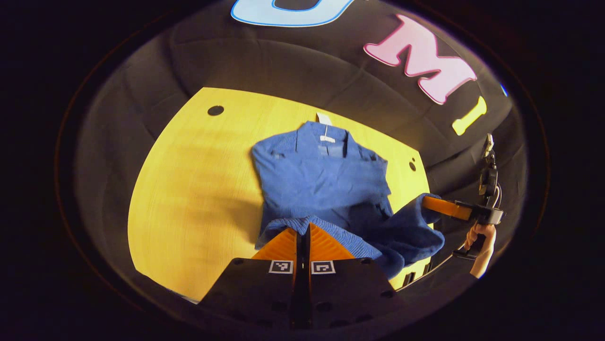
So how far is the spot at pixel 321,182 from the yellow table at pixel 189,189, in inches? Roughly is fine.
13
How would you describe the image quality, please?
Fisheye distortion with dark, vignetted edges.
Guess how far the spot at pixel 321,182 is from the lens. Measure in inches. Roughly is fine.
15
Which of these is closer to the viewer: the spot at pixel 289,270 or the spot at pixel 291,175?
spot at pixel 289,270
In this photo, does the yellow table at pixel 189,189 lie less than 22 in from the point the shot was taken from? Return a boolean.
True
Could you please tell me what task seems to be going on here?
Someone appears to be folding a piece of clothing using grippers.
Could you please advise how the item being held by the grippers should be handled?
Please grip the fabric gently by its edges and move it slowly so that it doesn't bunch up or crease.
